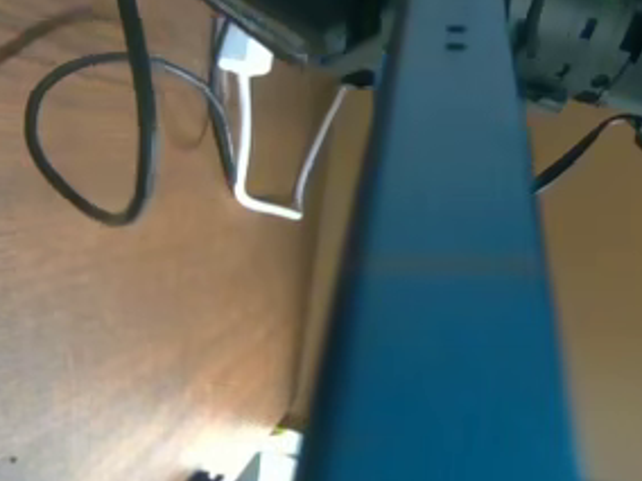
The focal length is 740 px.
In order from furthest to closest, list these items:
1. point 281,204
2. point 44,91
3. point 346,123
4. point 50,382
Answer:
point 346,123 > point 281,204 > point 50,382 > point 44,91

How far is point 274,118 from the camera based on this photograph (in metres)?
0.683

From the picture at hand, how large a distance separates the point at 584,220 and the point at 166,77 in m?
0.568

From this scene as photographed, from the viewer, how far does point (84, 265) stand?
1.350 ft

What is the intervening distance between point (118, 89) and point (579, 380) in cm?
68.1

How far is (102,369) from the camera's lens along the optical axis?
0.449 metres

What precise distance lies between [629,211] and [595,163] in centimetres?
7.1

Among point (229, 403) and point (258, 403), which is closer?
point (229, 403)

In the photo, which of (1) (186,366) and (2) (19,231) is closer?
(2) (19,231)

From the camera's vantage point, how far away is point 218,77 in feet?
1.795

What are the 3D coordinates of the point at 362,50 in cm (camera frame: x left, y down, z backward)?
(-1.1, -4.8, -19.0)

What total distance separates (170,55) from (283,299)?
40.1 centimetres

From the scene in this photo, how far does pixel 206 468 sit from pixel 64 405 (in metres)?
0.272

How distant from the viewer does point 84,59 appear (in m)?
0.381

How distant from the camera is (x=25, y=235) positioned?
1.177 ft

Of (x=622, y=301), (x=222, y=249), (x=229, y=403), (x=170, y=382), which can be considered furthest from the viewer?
(x=622, y=301)

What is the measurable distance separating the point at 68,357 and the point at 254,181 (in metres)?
0.284

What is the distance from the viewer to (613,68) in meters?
0.206

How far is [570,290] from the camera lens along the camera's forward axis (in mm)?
871

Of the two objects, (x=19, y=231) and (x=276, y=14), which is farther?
(x=19, y=231)

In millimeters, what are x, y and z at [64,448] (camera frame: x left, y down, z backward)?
(136, 113, -421)

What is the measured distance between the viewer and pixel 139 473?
52.2 centimetres

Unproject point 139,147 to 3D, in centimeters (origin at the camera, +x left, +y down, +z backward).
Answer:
(10.0, -5.2, -44.6)
